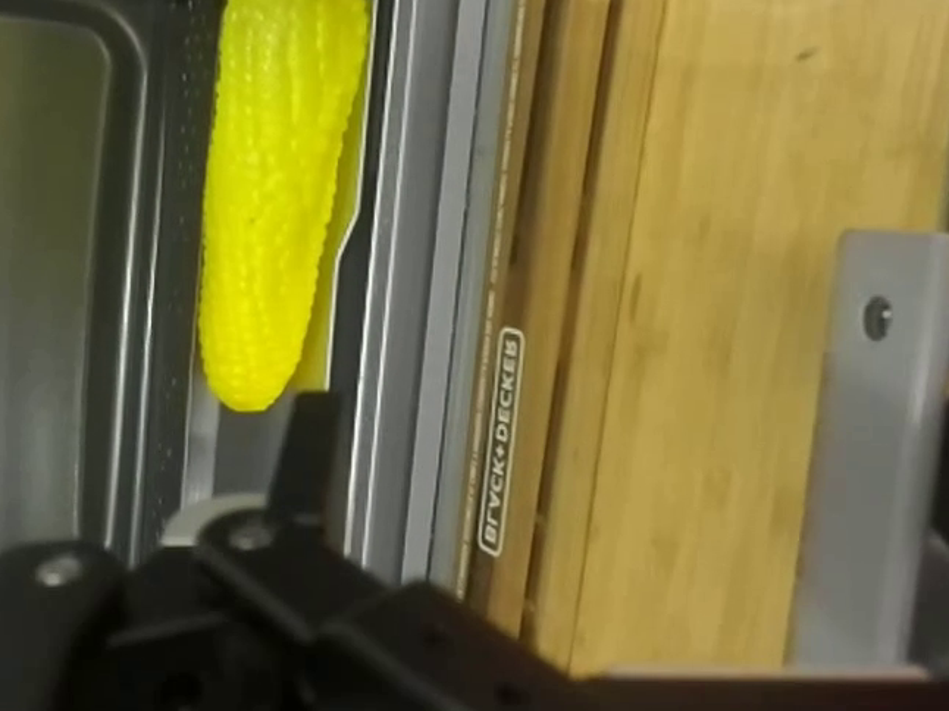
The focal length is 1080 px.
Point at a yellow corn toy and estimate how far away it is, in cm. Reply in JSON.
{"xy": [293, 38], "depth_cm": 35.4}
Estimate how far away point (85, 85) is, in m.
0.51
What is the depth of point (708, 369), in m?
0.32
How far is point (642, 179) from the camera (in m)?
0.34
